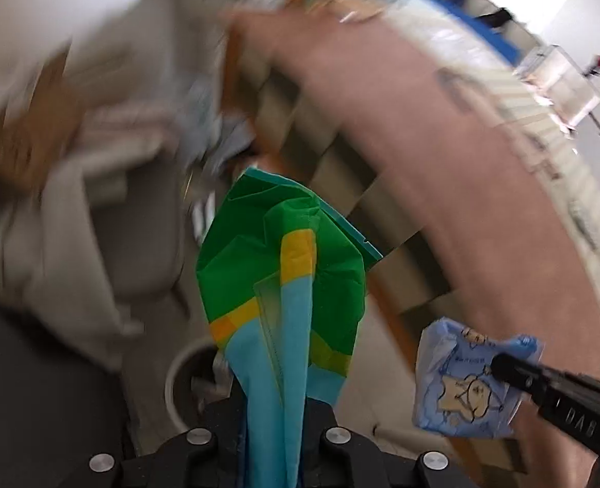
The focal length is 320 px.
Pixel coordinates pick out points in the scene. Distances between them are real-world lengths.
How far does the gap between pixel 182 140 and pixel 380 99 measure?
0.429 metres

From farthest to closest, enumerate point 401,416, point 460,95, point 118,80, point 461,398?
point 401,416, point 118,80, point 460,95, point 461,398

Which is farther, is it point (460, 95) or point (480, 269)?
point (460, 95)

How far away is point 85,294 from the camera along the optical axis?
0.438 m

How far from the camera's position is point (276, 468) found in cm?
7.0

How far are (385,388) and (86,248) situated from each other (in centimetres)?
93.6

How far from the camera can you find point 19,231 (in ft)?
1.229

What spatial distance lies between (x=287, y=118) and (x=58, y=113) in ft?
1.228

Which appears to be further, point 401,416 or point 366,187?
point 401,416

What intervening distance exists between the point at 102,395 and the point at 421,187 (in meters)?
0.802

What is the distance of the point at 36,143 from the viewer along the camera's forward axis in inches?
13.54

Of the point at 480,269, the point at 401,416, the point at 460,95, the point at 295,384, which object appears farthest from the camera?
the point at 401,416

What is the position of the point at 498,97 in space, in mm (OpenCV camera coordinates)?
(413, -315, 510)

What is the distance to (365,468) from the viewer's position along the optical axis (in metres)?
0.059

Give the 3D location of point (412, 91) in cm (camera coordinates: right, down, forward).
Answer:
(16.9, -22.9, 41.0)

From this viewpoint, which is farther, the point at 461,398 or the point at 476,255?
the point at 476,255

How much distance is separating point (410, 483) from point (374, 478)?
11mm

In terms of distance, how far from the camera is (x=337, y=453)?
0.067 m

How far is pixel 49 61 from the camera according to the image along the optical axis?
0.309 m

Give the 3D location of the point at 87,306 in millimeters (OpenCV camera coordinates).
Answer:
(-368, 98, 453)

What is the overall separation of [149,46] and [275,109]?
1.465 feet

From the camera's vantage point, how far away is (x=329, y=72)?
0.378m

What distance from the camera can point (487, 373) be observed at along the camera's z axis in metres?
0.192
